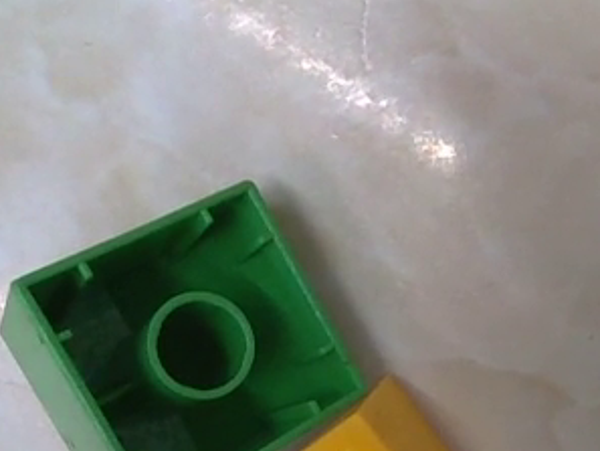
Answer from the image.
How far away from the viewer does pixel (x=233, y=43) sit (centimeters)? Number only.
11.4
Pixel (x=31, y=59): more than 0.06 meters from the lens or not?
yes
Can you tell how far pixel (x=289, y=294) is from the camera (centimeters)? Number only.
10.5
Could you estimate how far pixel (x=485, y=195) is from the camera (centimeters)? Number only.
10.5
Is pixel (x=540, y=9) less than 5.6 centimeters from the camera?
no
